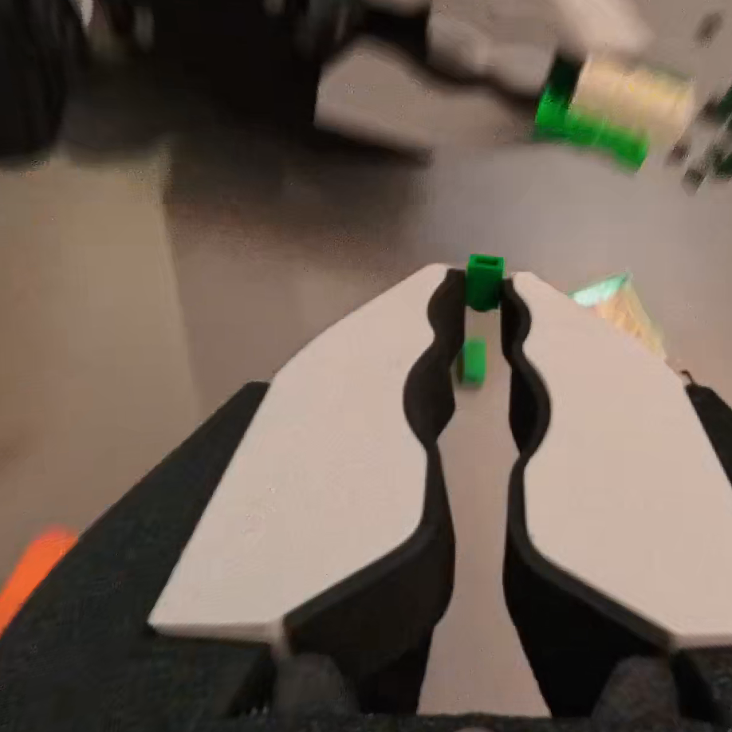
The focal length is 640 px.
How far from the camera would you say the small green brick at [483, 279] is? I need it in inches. I'd say 5.3 in.
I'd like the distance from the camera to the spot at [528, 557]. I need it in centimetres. Roughly 6.9 cm.
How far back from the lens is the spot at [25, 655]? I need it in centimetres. Roughly 6.9 cm from the viewpoint.
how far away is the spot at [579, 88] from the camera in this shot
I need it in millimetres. About 163 mm from the camera.
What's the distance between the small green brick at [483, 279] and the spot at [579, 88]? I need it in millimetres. Just about 72 mm.
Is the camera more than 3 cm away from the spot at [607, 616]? Yes.
